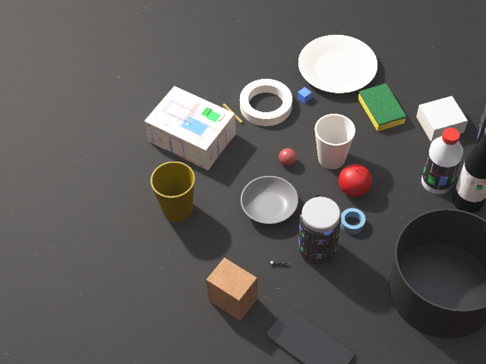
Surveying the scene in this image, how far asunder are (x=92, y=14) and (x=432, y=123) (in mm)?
831

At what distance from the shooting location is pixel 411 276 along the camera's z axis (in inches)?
58.43

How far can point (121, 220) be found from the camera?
1573 millimetres

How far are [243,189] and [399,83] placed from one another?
17.68 inches

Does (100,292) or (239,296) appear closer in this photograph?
(239,296)

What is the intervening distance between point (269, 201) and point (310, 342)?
12.05 inches

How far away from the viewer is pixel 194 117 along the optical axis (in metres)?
1.628

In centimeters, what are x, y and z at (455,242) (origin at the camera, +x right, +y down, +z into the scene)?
(39.5, 11.2, 150.7)

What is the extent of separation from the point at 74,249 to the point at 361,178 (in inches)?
22.12

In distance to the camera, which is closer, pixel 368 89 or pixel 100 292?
pixel 100 292

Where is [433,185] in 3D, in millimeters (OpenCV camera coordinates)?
(370, 7, 1573)

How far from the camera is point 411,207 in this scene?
62.00 inches

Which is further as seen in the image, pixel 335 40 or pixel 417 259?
pixel 335 40

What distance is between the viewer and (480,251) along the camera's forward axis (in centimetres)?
148.1

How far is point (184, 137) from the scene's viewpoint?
1599mm

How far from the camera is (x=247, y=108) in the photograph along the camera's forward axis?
66.77 inches

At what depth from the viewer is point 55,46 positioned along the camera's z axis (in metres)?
1.846

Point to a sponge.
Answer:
(382, 107)
